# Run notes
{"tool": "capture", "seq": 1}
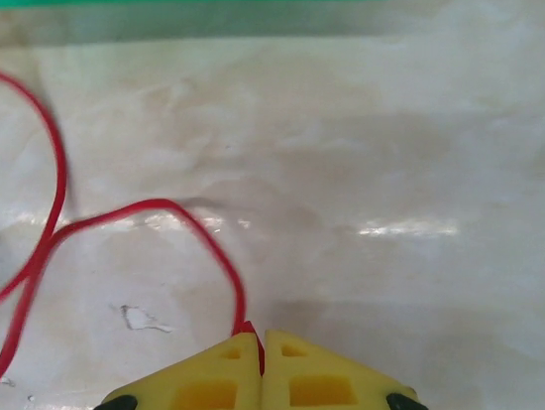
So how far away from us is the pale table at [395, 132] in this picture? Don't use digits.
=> Four inches.
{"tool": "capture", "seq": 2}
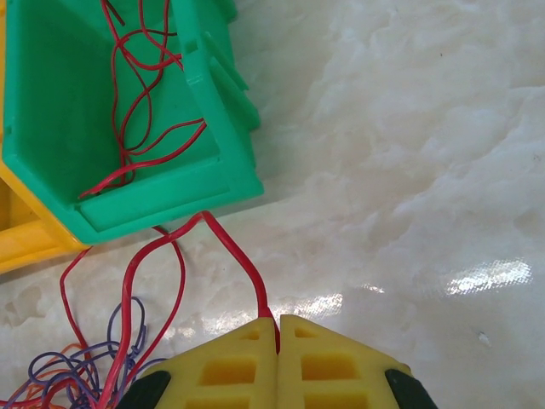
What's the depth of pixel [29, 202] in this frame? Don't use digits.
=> Seven inches.
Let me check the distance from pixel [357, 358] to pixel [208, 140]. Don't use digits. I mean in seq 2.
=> Seven inches.
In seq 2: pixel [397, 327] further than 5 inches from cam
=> Yes.
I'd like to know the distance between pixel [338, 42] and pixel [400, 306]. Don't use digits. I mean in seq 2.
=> Six inches.
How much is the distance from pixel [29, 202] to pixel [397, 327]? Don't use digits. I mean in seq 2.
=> Eight inches.
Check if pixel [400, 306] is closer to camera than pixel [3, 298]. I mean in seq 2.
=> Yes.
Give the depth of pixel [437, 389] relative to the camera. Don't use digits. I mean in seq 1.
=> Four inches.
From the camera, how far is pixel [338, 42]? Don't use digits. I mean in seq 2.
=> Eight inches.
